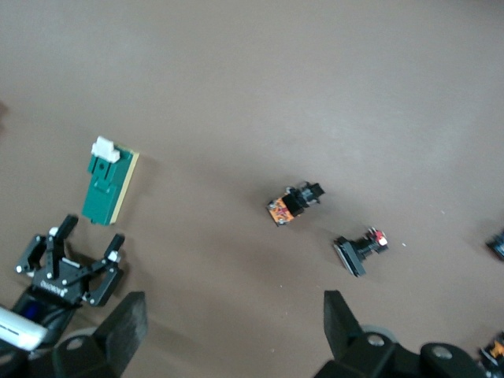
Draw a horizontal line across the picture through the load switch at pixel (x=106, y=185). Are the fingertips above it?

no

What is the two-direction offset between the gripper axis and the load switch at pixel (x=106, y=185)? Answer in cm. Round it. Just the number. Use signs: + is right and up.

-20, 3

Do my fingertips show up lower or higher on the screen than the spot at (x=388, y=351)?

higher

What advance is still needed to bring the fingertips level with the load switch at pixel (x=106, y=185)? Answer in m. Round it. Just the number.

0.29

